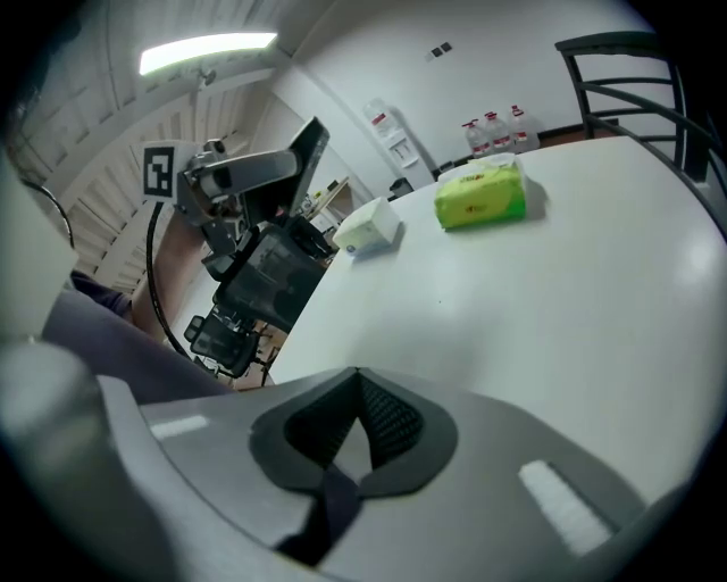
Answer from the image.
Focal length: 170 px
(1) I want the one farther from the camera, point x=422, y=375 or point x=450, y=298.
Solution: point x=450, y=298
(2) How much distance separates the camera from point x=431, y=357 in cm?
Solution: 17
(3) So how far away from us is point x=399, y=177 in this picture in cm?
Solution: 211
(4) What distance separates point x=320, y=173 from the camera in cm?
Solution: 257
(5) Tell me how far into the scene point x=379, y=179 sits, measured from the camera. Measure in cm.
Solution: 223
